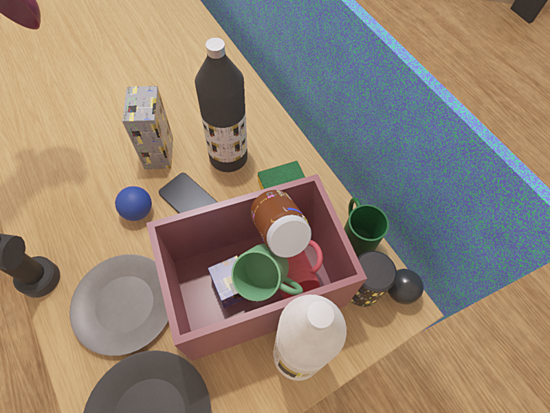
Operator: Find how much deeper the ball at (133,203) is than the jar at (280,223) in this image. (Unit: meters)
Robot: Around 0.189 metres, I think.
Operator: i need the depth for the bottle at (222,108)
(Unit: meters)
Robot: 0.715 metres or so.
Operator: Distance between the ball at (133,203) and the bottle at (222,108) please
(Unit: meters)
Robot: Best guess: 0.256 metres.
Operator: Depth of the box at (225,282) from the viewer (meters)?
Robot: 0.719 metres from the camera.
Operator: What's the range from the camera to point (144,399) (meters)?
Robot: 0.678 metres or so.
Operator: Along the viewing direction, how far away is point (433,378) (meters)?
Robot: 1.560 metres, roughly.
